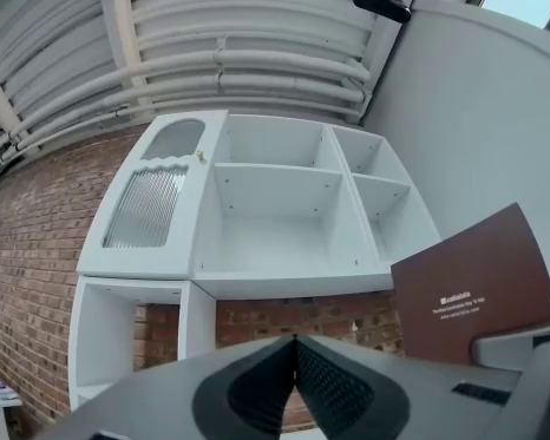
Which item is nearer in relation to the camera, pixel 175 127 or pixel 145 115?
pixel 175 127

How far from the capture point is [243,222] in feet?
2.19

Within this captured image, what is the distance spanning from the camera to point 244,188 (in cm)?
55.8

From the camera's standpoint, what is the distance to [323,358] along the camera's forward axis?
68 mm

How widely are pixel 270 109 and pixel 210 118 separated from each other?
0.81 metres

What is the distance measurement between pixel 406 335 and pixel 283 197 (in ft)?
1.69

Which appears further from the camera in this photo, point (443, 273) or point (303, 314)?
point (303, 314)

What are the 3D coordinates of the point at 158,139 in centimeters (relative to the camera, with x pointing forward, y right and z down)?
(54.5, -39.5, -28.1)

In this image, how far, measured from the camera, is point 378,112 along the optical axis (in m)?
1.19

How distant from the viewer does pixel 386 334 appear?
20.56 inches

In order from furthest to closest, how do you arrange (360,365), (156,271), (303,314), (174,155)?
(303,314) → (174,155) → (156,271) → (360,365)

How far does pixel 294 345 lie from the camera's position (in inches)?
3.57

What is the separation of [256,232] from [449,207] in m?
0.92

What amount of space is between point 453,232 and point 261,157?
98.4cm

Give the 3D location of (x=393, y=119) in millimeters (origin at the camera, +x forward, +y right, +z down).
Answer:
(1034, 802, -732)

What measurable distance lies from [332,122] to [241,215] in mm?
1185

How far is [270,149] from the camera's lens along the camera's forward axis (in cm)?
78.1

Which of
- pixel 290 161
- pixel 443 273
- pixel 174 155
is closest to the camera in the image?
pixel 443 273

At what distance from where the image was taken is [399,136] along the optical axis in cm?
99.2

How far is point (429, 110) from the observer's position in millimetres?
738

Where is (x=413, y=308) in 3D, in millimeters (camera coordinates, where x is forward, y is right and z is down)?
(151, 157, 97)

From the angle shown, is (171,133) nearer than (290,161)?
Yes

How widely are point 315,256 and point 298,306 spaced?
0.19 m
